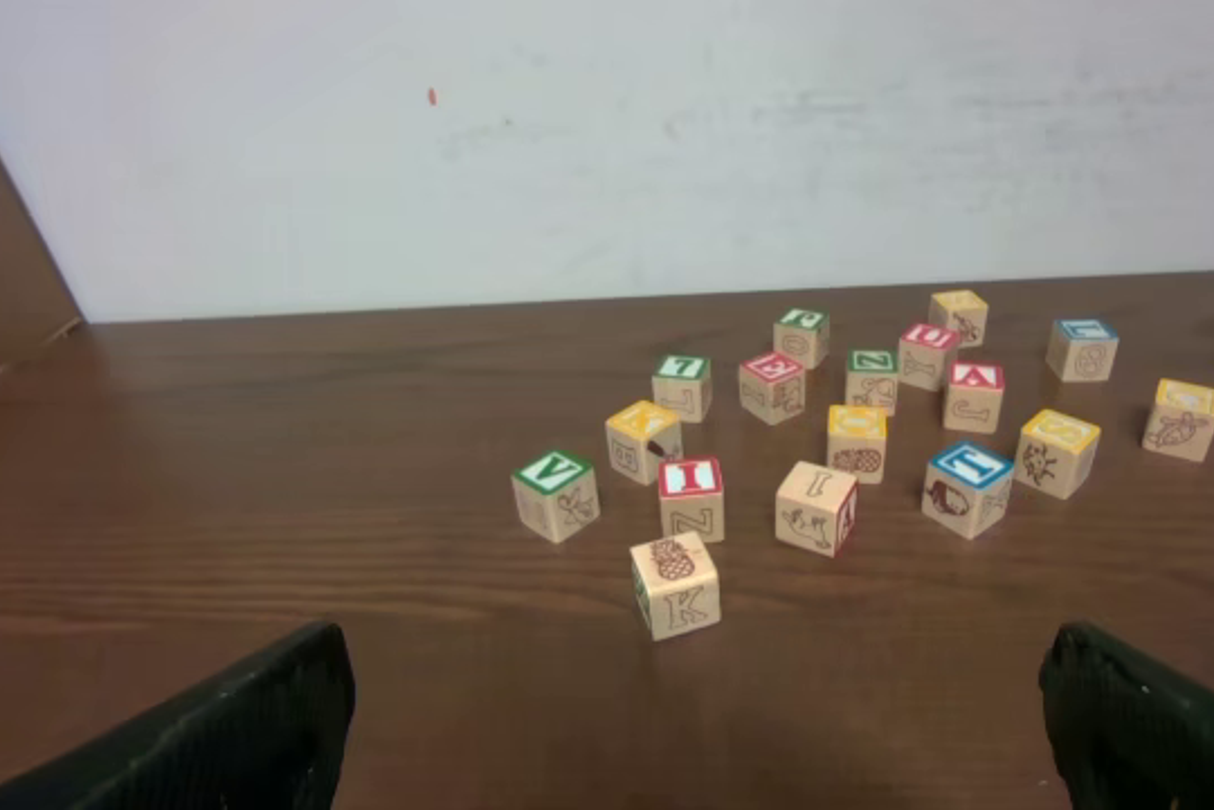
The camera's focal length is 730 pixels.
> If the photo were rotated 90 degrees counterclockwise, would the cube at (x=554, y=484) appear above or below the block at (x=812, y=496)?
below
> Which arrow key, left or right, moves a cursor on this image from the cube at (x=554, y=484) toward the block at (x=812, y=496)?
right
